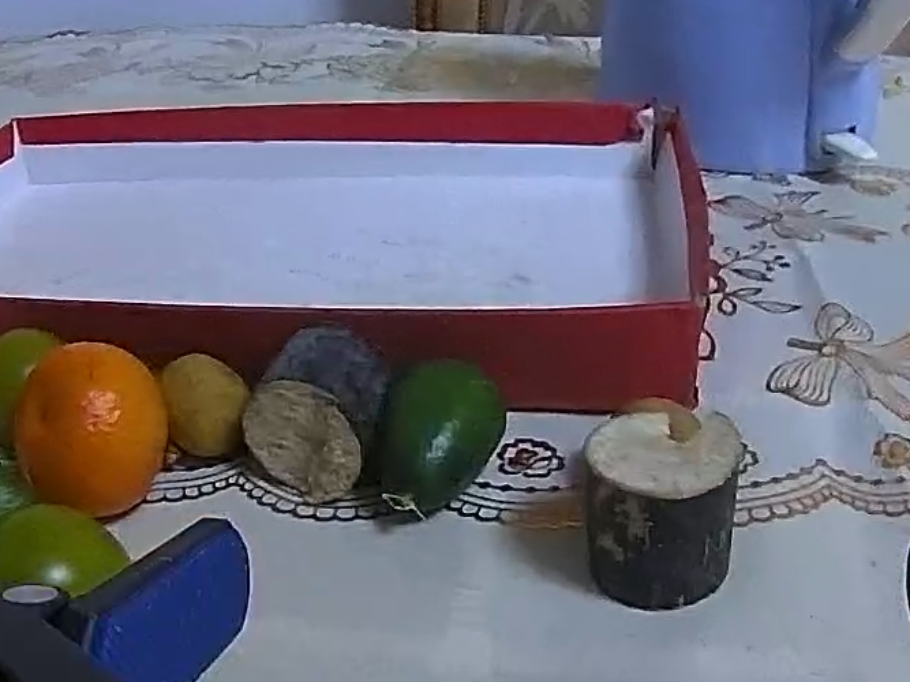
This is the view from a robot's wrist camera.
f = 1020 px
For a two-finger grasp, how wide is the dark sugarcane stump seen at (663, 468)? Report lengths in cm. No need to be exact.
Probably around 3 cm.
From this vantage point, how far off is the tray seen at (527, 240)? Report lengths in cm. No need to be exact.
The camera is 40 cm from the tray seen at (527, 240).
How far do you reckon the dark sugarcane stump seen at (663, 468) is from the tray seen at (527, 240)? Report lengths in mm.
Approximately 192 mm.
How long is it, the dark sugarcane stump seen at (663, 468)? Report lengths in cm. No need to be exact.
I'd guess 5 cm.
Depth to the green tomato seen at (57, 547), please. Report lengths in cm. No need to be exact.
I'd estimate 19 cm.
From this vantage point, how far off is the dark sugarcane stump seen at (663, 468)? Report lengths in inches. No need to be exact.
The camera is 9 in from the dark sugarcane stump seen at (663, 468).
